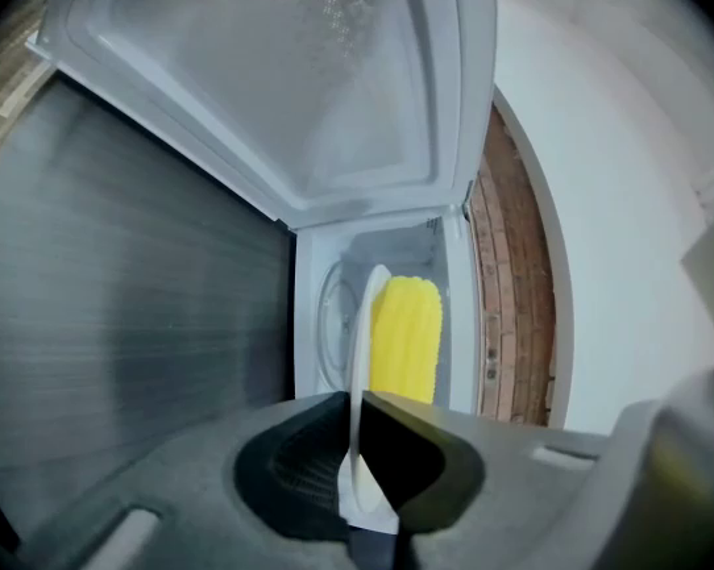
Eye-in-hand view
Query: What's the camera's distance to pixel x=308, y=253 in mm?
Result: 280 mm
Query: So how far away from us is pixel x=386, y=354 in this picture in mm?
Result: 122 mm
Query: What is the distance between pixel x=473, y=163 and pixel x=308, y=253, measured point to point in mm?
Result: 225 mm
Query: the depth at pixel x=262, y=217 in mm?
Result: 240 mm
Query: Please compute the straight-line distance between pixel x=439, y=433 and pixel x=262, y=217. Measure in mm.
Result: 277 mm
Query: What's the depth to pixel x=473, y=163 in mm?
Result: 152 mm
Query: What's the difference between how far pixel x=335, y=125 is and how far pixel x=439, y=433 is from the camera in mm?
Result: 75 mm
